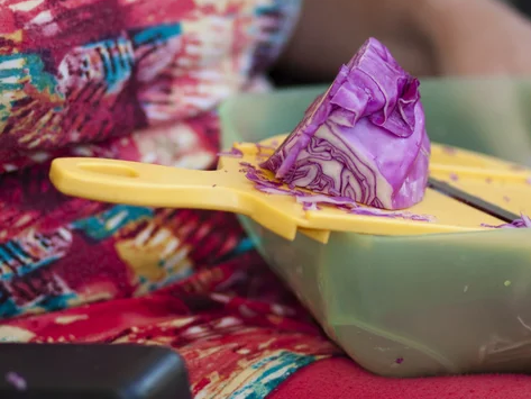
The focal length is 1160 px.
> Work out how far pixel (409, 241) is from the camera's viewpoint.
0.597 meters
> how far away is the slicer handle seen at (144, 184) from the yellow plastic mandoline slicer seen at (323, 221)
0.093 meters
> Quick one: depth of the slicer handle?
0.581 meters
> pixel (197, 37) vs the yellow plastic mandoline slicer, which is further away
Pixel (197, 37)
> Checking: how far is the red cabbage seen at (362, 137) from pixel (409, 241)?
0.064 meters
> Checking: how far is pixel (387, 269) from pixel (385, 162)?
0.061 meters
